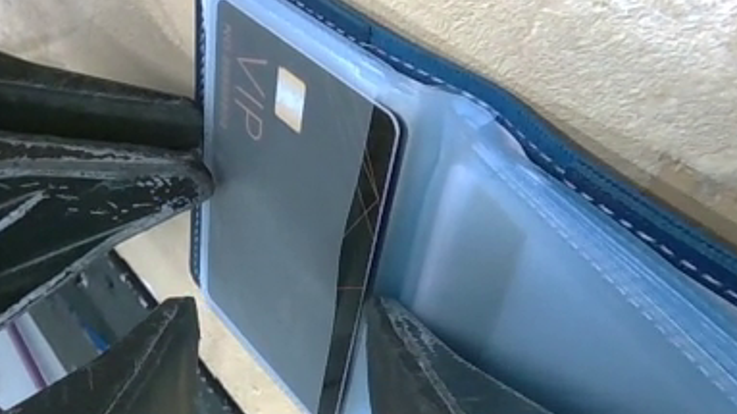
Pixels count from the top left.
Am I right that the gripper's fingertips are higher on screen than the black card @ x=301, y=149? no
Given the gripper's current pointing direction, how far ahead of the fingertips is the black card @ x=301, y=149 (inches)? 0.8
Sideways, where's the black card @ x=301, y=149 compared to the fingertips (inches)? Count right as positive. +0.2
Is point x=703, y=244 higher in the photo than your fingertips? yes
